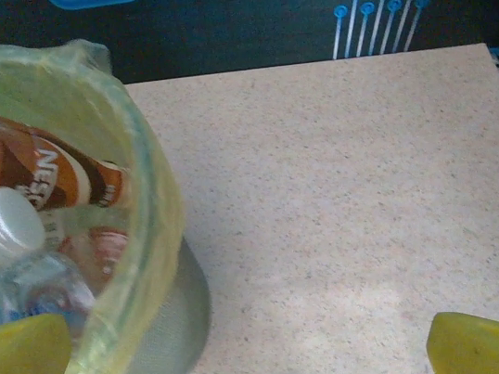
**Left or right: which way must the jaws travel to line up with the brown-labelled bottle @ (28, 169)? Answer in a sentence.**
In this image, the brown-labelled bottle @ (28, 169) sits on the gripper's left.

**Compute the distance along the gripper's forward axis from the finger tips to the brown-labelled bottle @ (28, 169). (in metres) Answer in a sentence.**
In the gripper's forward direction, the gap from the tips to the brown-labelled bottle @ (28, 169) measures 0.126 m.

